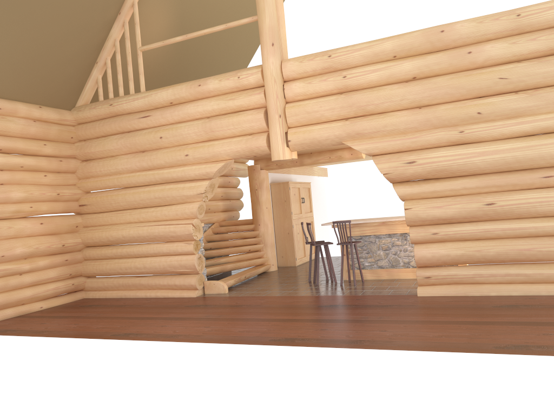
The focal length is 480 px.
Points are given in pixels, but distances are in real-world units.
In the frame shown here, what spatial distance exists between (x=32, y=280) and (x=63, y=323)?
6.68ft

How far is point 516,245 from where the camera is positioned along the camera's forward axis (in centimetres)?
752

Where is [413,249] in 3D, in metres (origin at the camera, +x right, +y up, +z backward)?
(2.80, -0.87, -9.86)

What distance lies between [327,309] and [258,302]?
61.9 inches

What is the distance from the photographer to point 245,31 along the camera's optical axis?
14.8 m

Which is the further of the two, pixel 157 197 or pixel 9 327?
pixel 157 197

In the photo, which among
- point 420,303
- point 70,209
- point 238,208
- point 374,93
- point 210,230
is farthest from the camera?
point 238,208

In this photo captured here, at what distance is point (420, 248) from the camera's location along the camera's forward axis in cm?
813

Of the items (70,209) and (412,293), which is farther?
(70,209)

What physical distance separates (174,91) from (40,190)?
357 cm

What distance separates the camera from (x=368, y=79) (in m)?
8.47

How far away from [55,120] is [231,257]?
515 cm

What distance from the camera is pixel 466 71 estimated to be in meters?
7.90

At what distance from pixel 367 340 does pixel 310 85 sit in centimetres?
496

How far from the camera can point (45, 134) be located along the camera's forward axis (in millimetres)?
10448

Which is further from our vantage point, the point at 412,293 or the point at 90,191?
the point at 90,191

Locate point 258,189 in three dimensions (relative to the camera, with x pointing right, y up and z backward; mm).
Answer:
(-505, 490, -12981)

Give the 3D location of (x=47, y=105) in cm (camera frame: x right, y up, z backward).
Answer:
(-508, 228, -1065)

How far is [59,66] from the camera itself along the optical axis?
10292 mm

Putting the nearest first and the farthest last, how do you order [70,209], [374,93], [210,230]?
[374,93] → [70,209] → [210,230]

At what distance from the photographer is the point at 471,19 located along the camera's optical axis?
7783mm

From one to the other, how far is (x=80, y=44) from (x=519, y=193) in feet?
30.0

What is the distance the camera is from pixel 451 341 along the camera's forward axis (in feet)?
18.0
